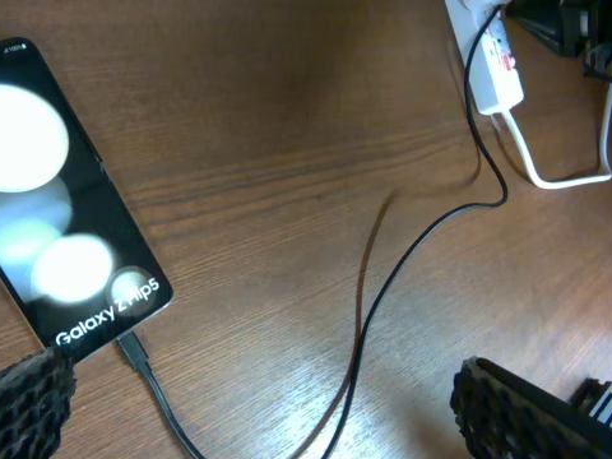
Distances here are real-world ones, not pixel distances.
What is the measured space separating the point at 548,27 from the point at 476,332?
0.998ft

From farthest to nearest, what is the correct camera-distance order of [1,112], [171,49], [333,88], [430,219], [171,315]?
[430,219]
[333,88]
[171,49]
[171,315]
[1,112]

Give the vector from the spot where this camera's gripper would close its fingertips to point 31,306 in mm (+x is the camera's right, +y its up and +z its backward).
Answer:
(-128, -5, -100)

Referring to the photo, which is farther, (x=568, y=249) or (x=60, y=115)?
(x=568, y=249)

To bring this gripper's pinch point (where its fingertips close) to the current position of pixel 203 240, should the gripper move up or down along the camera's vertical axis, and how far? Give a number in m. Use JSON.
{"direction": "up", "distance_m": 0.027}

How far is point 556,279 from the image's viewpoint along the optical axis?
518 mm

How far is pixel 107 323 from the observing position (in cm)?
21.4

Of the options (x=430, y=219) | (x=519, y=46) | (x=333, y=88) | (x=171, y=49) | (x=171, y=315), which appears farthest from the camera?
(x=519, y=46)

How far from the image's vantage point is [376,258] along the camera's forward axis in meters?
0.346

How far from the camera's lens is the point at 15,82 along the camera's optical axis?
0.203 metres

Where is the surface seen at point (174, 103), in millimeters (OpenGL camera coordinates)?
(-85, 81, -261)

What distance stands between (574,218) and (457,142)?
249 mm

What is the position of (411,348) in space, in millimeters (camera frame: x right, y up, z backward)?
(88, -100, -356)

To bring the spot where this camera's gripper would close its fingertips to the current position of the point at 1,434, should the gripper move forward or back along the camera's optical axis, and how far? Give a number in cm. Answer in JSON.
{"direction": "back", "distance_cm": 2.8}

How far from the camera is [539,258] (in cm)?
50.0

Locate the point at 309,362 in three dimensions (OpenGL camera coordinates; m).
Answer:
(0.002, -0.094, -0.294)

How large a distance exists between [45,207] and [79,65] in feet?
0.288

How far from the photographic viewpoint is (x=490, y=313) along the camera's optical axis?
42.8 cm

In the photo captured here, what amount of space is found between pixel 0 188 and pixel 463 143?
40.4 centimetres

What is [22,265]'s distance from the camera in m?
0.195

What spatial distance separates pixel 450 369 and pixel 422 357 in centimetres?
3.9

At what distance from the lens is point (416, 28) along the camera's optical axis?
422mm

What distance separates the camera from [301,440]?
0.925 feet

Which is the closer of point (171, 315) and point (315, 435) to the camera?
point (171, 315)

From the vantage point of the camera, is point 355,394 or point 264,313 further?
point 355,394

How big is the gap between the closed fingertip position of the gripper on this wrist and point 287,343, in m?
0.196

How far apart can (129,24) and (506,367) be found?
45.0 cm
